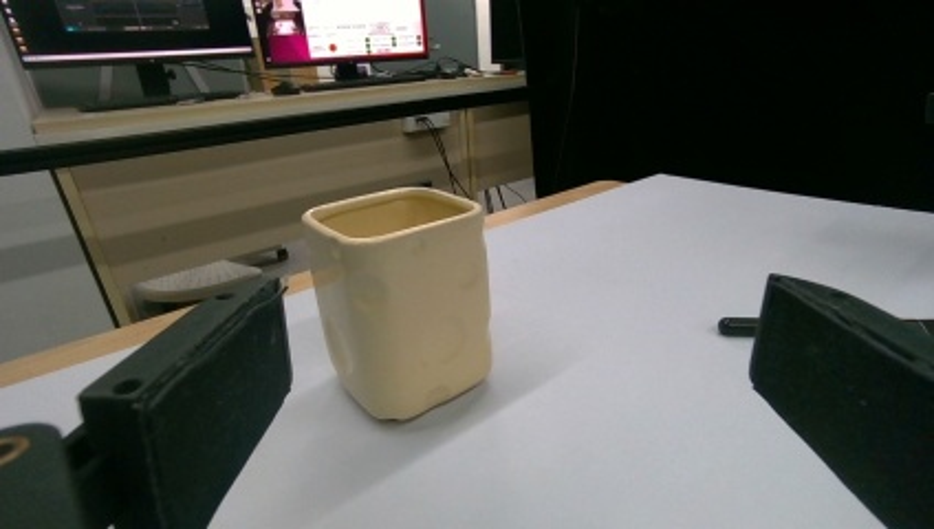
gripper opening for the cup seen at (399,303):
9 centimetres
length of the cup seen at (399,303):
13 centimetres
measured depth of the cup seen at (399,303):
23 centimetres
